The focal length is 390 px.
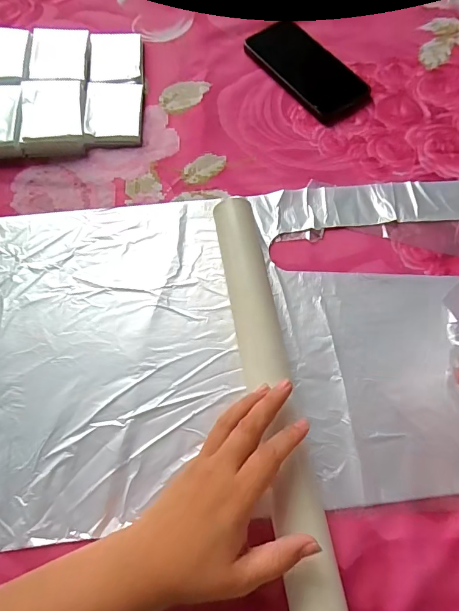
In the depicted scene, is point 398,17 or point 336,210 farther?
point 398,17

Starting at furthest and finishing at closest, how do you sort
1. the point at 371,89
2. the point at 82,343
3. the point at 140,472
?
1. the point at 371,89
2. the point at 82,343
3. the point at 140,472

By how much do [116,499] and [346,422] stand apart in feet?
0.654

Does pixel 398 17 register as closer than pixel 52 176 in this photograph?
No

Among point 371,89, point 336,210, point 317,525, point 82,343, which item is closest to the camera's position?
point 317,525

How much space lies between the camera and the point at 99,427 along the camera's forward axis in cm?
33.2

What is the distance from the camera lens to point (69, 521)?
0.305 m

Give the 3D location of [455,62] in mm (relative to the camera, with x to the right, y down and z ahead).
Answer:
(280, -302, 482)

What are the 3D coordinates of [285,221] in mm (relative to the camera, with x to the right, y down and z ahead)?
(58, -87, 403)

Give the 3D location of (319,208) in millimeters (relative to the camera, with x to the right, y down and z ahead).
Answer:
(94, -102, 406)

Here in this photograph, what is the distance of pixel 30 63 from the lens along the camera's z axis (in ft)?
1.460

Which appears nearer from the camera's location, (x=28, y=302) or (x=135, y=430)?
(x=135, y=430)

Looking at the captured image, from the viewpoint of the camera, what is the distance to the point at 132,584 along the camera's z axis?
22.8 centimetres

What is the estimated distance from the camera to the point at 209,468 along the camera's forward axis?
25.8cm

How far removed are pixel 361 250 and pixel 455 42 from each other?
0.333 m

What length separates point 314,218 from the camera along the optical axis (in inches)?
15.87

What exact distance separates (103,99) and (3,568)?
1.509ft

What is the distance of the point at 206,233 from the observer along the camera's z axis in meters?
0.397

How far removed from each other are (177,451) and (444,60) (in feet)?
1.812

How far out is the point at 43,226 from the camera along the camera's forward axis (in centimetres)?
40.1

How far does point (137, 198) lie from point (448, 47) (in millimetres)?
437

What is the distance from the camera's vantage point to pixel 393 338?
35.5 cm

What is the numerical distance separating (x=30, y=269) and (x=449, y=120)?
19.27 inches
